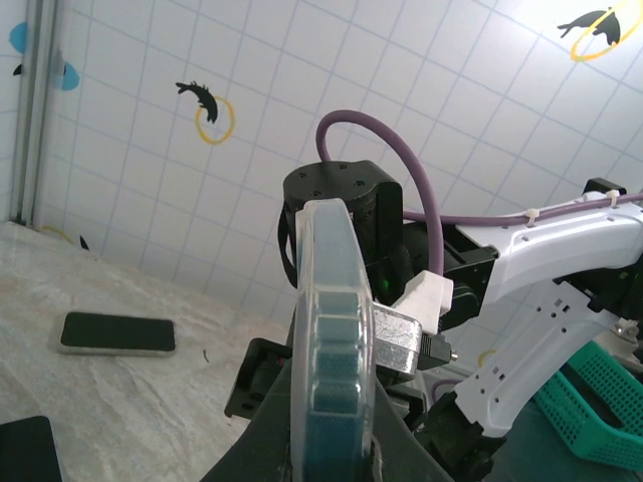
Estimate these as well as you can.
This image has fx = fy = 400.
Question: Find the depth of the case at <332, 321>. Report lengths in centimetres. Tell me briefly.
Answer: The case at <332, 321> has a depth from the camera of 6.3 centimetres.

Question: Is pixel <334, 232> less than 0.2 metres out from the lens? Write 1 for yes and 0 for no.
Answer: 1

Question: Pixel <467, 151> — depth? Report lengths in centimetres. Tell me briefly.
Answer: In this image, the depth of pixel <467, 151> is roughly 68.0 centimetres.

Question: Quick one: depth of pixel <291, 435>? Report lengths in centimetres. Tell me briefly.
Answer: From where the picture was taken, pixel <291, 435> is about 6.3 centimetres away.

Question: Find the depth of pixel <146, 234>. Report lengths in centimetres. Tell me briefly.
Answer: Pixel <146, 234> appears at a camera distance of 76.1 centimetres.

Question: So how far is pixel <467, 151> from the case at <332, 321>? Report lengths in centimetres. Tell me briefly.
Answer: Taking depth into account, pixel <467, 151> and the case at <332, 321> are 68.9 centimetres apart.

